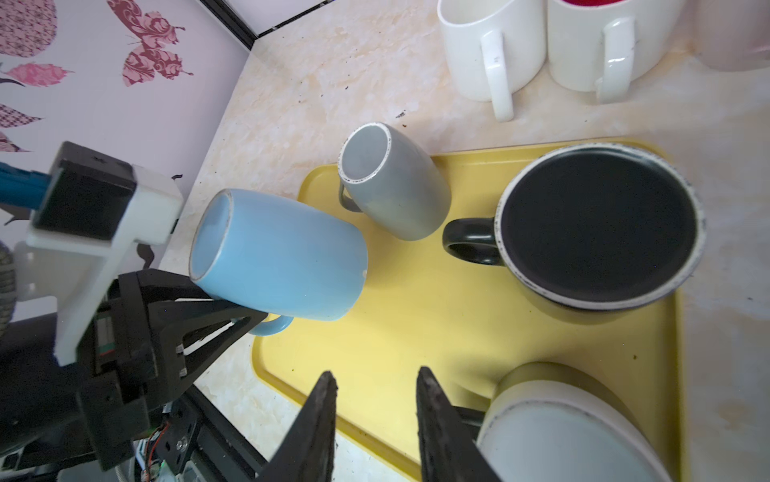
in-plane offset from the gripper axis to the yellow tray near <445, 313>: 6.2 cm right / 8.5 cm down
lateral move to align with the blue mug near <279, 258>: 6.0 cm left
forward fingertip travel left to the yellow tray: 12.8 cm
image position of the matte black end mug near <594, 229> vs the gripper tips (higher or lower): higher
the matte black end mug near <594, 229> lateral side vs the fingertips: right
